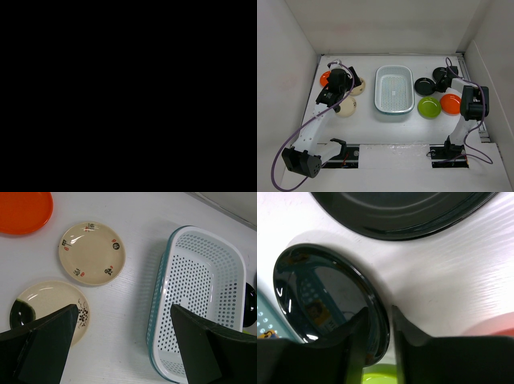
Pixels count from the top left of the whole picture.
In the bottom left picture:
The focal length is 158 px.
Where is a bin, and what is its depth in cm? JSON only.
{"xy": [201, 300], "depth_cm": 45.8}
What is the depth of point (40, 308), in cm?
32.6
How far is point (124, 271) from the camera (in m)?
0.398
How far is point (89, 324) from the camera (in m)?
0.356
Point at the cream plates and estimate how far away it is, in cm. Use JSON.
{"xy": [48, 300], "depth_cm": 33.3}
